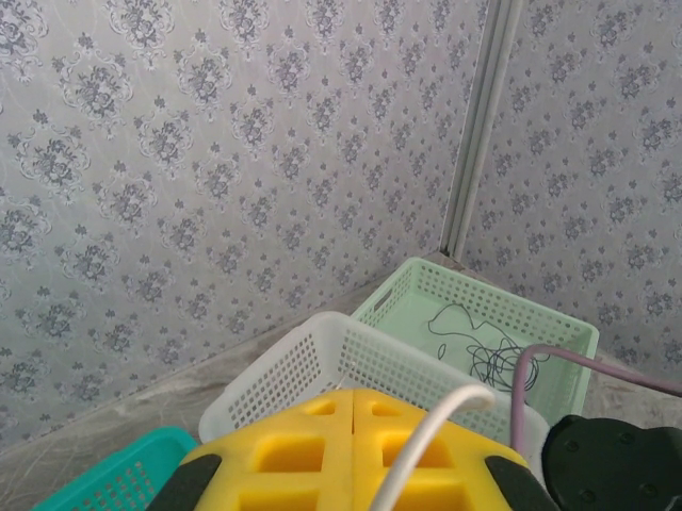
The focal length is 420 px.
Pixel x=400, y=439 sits 70mm from the camera.
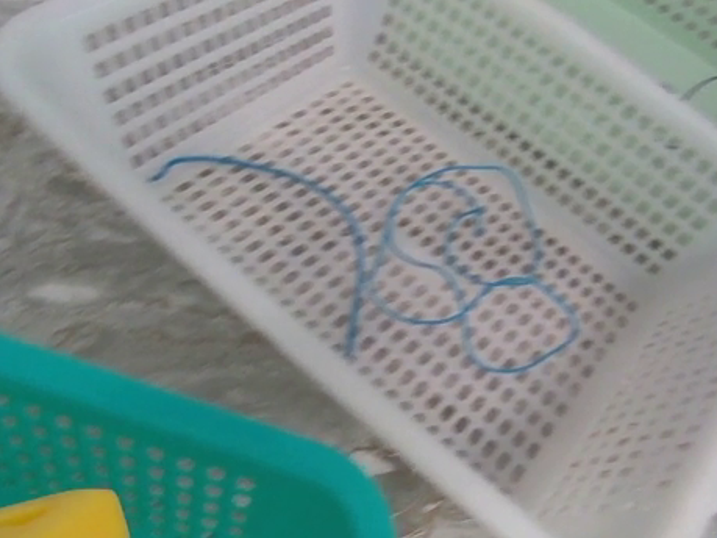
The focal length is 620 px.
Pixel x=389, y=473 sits 302mm from the camera.
